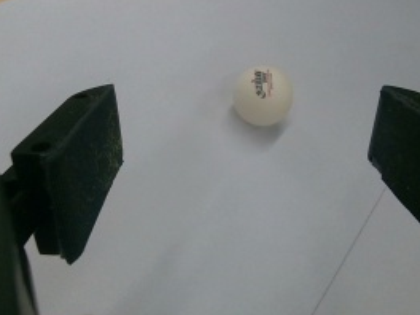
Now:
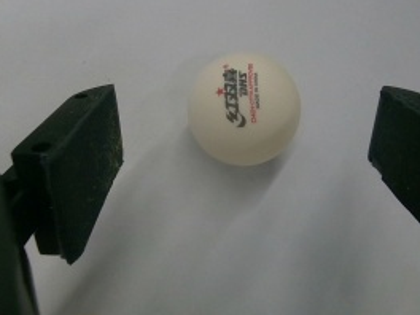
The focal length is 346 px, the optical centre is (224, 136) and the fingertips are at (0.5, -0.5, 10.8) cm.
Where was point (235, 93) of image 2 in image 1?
[260, 81]
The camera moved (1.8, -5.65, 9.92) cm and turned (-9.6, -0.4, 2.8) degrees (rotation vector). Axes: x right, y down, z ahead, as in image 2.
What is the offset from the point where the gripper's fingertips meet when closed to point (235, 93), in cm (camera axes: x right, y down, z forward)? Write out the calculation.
In image 1: (260, 81)
Lens distortion: small
Corrected for the turn = (260, 81) rotated by (9.6, 0.4, -2.8) degrees = (260, 17)
Disparity in y = 17 - 93 = -76 px
Pixels from centre = 17 - 136 = -119 px
Depth = (focal length * move down - pixels from centre * move ahead) / disparity = (346 * (-5.65) - (-119) * 9.92) / (-76) = (-1954.9 - (-1180.48)) / (-76) = -774.42 / (-76) = 10.2 cm
Right of the camera = (x - centre x) * depth / focal length = (235 - 224) * 10.2 / 346 = 0.3 cm
Down from the camera = (y - centre y) * depth / focal length = (93 - 136) * 10.2 / 346 = -1.3 cm
From the fingertips = (right, down, depth) - fingertips = (0.3, -1.3, 10.2) - (0.5, -0.5, 10.8) = (-0.2, -0.8, -0.6) cm
Between the fingers? yes
